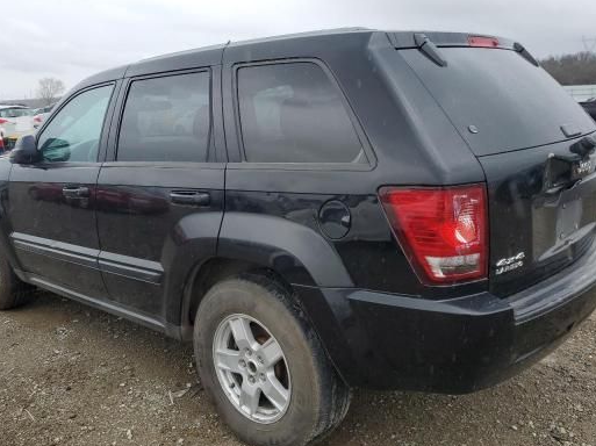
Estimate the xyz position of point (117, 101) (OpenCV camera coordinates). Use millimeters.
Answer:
(-1040, -700, 3245)

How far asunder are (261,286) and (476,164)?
103 cm

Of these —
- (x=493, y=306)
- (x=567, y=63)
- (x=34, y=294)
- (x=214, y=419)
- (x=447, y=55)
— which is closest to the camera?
(x=493, y=306)

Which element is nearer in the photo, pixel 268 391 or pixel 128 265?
pixel 268 391

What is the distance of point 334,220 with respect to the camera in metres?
2.14

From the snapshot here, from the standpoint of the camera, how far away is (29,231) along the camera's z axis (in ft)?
12.5

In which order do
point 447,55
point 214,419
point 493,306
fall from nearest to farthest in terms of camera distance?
point 493,306
point 447,55
point 214,419

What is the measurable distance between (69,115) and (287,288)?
2161 millimetres

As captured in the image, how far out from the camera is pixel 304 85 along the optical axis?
2.37 metres

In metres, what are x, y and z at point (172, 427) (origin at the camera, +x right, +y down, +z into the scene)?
(-0.64, 1.04, 2.82)

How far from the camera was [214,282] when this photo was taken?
9.13 feet

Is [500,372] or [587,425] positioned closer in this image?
[500,372]

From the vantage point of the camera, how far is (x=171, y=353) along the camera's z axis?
11.9 feet

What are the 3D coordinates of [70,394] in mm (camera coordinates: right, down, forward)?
(-1300, 978, 3164)

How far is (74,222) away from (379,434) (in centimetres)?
214

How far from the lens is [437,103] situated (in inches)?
83.0

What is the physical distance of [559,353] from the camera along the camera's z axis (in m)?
3.40

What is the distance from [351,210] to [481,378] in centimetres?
78

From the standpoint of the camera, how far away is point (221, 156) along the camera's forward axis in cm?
261

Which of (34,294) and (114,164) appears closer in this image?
(114,164)

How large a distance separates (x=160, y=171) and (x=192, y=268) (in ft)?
1.75

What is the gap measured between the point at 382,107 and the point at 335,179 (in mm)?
319

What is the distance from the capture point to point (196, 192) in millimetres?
2624
